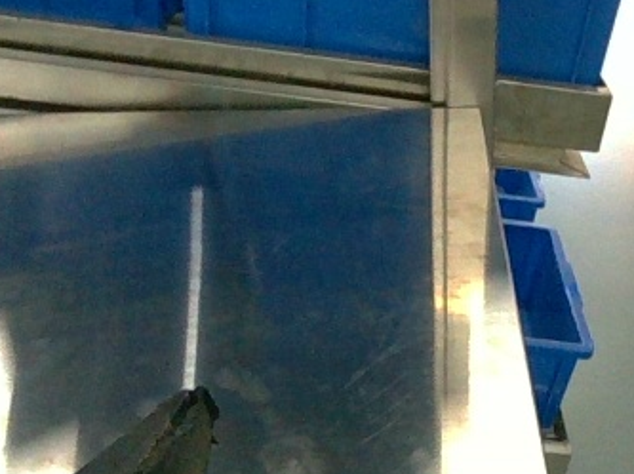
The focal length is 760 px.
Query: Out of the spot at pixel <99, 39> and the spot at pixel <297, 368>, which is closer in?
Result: the spot at pixel <297, 368>
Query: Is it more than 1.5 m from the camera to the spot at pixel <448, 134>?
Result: no
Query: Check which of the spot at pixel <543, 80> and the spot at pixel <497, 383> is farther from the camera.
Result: the spot at pixel <543, 80>
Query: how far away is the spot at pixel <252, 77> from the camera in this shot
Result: 0.816 m
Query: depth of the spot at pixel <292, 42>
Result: 0.833 m
